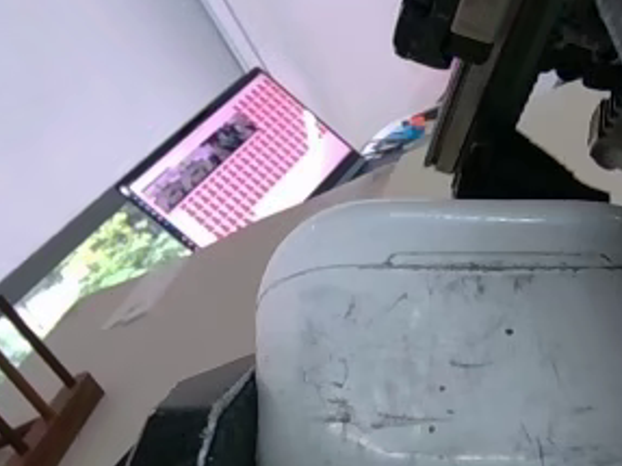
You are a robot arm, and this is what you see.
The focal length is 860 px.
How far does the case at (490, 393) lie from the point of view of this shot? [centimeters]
That's 8 centimeters.
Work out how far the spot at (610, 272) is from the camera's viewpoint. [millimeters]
It's about 88 millimeters away.
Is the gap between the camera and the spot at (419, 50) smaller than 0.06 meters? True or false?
False
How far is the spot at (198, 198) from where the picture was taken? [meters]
That's 1.09 meters.
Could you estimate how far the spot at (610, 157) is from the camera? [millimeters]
155 millimeters or so.
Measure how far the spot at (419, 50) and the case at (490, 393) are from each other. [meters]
That's roughly 0.07 meters.
